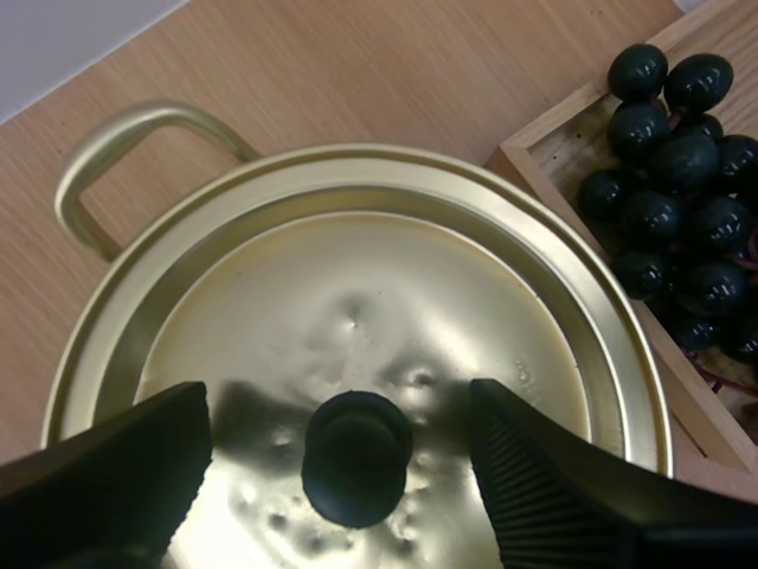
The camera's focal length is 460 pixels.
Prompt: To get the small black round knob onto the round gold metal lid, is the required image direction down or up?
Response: Up

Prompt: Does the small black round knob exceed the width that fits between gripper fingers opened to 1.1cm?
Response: Yes

